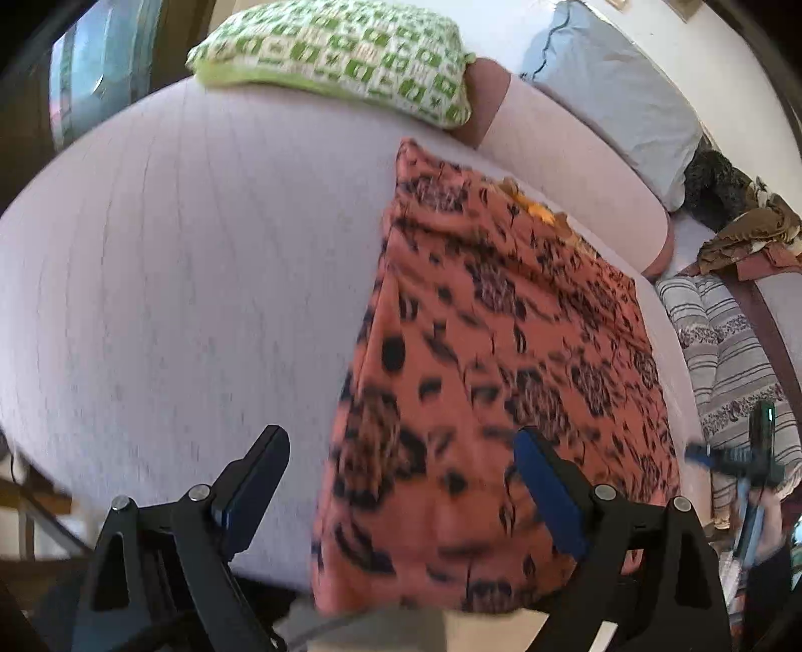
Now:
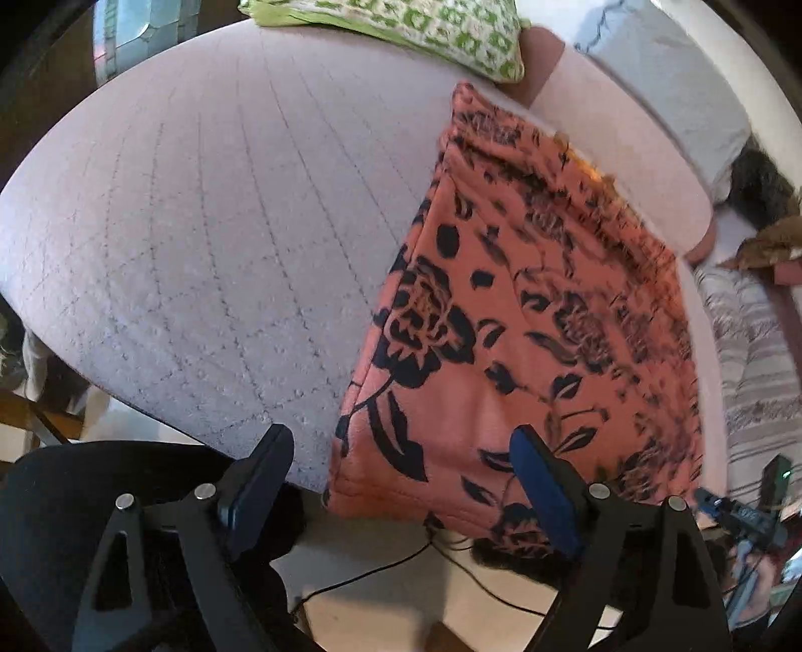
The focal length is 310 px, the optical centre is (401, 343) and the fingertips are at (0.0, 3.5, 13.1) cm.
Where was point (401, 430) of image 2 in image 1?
[367, 545]
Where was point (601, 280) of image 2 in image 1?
[556, 340]
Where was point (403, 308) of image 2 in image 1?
[355, 440]
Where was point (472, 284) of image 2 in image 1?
[420, 395]
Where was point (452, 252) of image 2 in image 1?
[398, 366]
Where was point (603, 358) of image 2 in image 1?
[560, 427]
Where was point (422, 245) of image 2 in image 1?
[368, 367]
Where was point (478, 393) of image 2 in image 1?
[432, 501]
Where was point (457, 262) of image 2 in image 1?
[404, 376]
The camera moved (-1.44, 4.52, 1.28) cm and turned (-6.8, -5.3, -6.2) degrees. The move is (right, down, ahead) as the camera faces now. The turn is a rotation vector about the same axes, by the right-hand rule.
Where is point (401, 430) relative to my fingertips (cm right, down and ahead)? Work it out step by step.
Match in image 1: (367, 545)
Lens distortion: too large to triangulate
Depth ≈ 12.8 cm
Right of the camera = (x - centre x) × depth / focal length = (401 - 401) × 12.8 / 310 = 0.0 cm
Down from the camera = (y - centre y) × depth / focal length = (430 - 343) × 12.8 / 310 = 3.6 cm
From the fingertips = (right, down, depth) - fingertips = (0.0, 3.6, 12.8) - (0.0, 3.5, 13.1) = (0.0, 0.1, -0.3) cm
Between the fingers? yes
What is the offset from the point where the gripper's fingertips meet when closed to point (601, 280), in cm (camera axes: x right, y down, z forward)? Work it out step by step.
Match in image 1: (556, 340)
Lens distortion: too large to triangulate
Depth ≈ 25.0 cm
Right of the camera ≈ 19.3 cm
Down from the camera ≈ -6.1 cm
From the fingertips = (right, down, depth) - fingertips = (19.3, -6.1, 25.0) - (0.0, 3.5, 13.1) = (19.3, -9.6, 11.9) cm
Between the fingers? no
